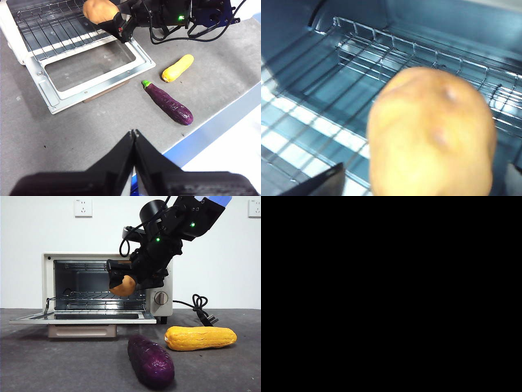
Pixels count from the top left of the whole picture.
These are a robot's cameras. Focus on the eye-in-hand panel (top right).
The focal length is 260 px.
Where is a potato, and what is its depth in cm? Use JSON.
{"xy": [432, 149], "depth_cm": 10.9}
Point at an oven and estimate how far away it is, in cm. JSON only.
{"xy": [479, 21], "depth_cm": 30.3}
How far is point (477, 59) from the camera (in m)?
0.335
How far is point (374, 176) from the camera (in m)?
0.119
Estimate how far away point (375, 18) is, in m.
0.351
